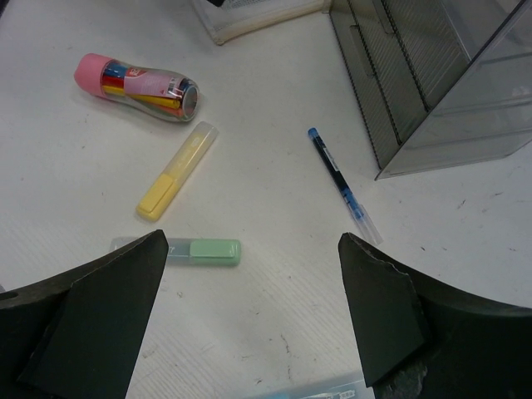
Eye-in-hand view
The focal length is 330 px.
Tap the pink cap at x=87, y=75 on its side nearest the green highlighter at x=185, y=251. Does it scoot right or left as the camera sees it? left
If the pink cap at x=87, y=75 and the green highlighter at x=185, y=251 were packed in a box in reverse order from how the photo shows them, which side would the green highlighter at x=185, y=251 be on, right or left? left
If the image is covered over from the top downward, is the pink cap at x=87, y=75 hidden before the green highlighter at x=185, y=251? yes
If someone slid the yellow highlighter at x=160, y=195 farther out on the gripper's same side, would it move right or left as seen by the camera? left
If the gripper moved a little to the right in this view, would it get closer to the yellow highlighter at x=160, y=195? no
